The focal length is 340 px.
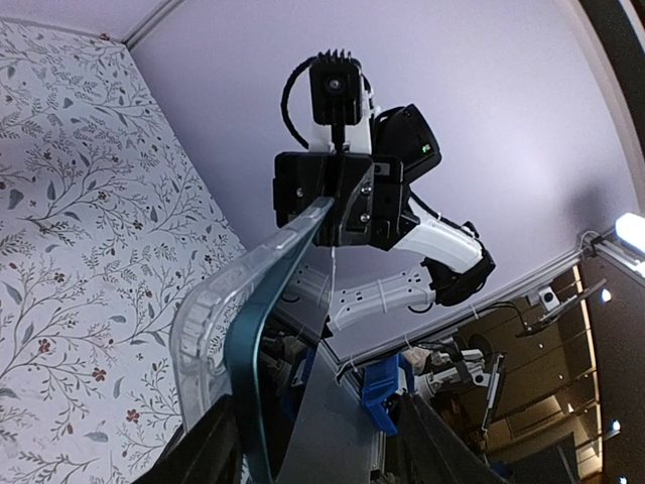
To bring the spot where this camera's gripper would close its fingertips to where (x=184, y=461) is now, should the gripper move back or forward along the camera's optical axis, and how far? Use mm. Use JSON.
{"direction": "back", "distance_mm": 35}

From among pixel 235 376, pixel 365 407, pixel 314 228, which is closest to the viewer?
pixel 235 376

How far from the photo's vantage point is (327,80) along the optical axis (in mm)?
219

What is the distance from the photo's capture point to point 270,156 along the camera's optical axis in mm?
740

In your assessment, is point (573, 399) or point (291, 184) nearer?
point (291, 184)

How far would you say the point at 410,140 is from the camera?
314 millimetres

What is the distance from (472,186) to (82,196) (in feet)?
2.398

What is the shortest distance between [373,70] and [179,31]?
0.474 metres

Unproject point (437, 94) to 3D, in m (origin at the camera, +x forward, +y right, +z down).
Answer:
(0.651, 0.249, -0.300)

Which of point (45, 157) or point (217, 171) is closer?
point (45, 157)

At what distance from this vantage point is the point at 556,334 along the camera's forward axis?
11.133 ft

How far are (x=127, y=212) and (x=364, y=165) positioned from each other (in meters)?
0.416

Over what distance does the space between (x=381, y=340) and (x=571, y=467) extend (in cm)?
319.6

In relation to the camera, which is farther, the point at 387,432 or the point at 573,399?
the point at 573,399

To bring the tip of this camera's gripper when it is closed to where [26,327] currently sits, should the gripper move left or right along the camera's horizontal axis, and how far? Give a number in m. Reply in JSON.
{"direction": "left", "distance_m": 0.306}

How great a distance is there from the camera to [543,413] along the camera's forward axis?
359.9 centimetres

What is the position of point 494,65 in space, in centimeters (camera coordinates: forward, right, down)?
(60.9, 37.5, -36.9)

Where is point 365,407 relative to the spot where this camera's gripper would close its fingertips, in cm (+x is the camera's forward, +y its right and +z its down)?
(75.9, 12.5, 41.2)

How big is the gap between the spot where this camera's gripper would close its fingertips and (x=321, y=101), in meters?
0.200

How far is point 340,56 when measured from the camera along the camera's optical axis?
0.686ft

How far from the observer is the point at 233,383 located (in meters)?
0.086

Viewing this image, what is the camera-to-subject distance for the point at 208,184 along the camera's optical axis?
779mm

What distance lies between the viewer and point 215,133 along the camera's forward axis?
2.437ft

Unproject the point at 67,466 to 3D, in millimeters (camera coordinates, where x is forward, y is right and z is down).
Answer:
(221, -247, 224)

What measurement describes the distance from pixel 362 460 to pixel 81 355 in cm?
69.7

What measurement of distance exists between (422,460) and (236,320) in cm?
6.1

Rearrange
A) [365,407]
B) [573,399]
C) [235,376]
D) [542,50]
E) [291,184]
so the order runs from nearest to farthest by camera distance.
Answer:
[235,376], [291,184], [542,50], [365,407], [573,399]
